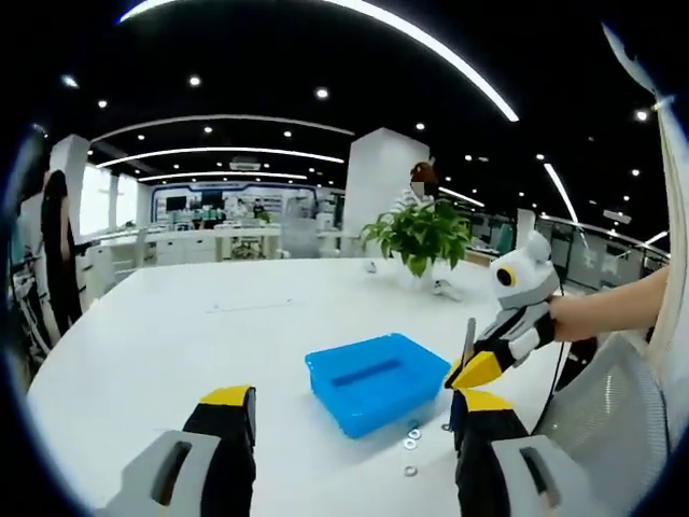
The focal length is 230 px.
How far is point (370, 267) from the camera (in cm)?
101.2
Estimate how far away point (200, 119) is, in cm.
219.1
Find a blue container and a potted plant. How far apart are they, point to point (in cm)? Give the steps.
Blue container: at (371, 381), depth ≈ 31.1 cm
Potted plant: at (426, 234), depth ≈ 69.4 cm
Offset in the image plane ≈ 35.8 cm
Depth offset = 69.4 − 31.1 = 38.3 cm
Straight-line distance = √(offset in the image plane² + depth offset²) = √(35.8² + 38.3²) = 52.4 cm
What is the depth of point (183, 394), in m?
0.212
